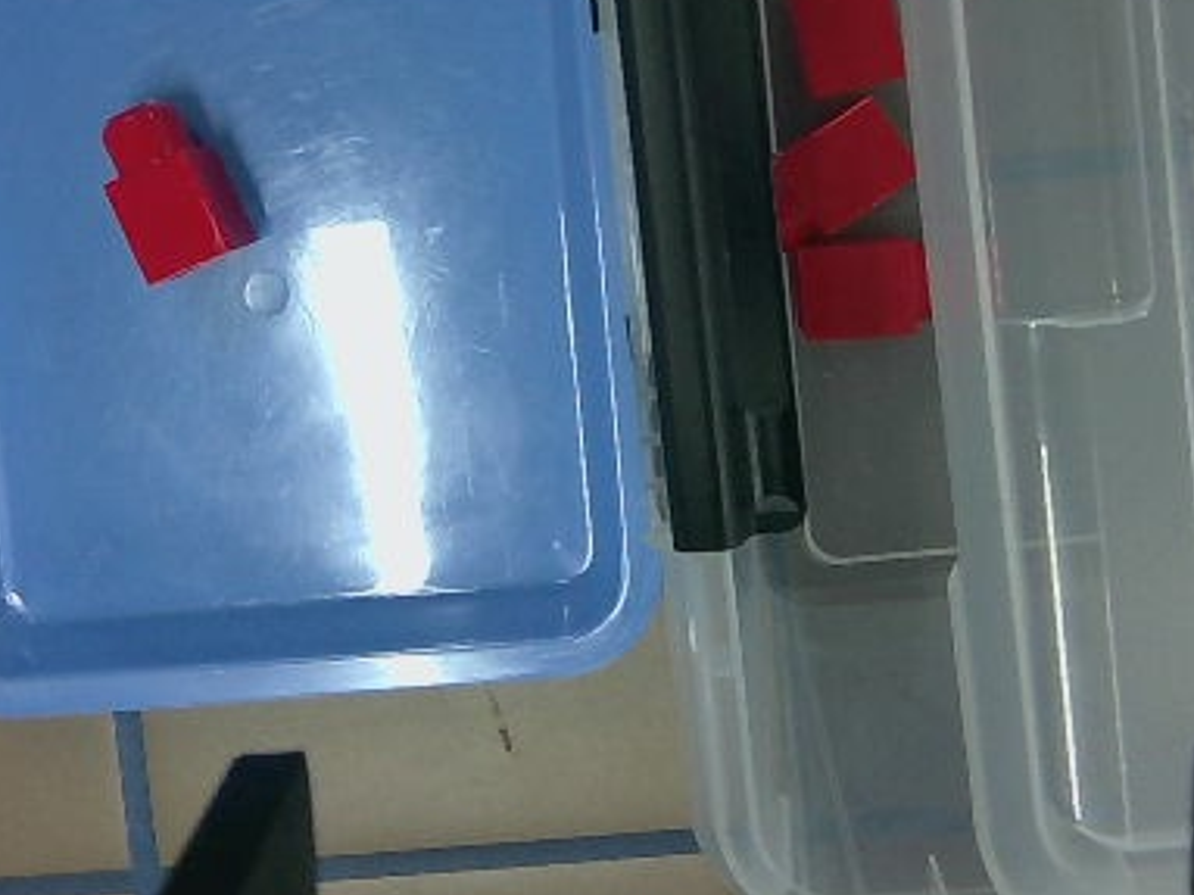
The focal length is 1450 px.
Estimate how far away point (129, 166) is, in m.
0.48
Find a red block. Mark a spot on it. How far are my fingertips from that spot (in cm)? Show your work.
Where the fingertips would meet: pixel (743, 777), depth ≈ 16.0 cm
Red block: pixel (176, 204), depth ≈ 48.1 cm
Forward = object depth - fingertip depth = 48.1 - 16.0 = 32.1 cm
Right of the fingertips ≈ -16.4 cm
Down from the fingertips ≈ -7.6 cm
Distance = sqrt(forward^2 + right^2 + down^2) = sqrt(32.1^2 + (-16.4)^2 + (-7.6)^2) = 36.8 cm
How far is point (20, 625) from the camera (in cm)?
52.2
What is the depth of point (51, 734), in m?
0.53
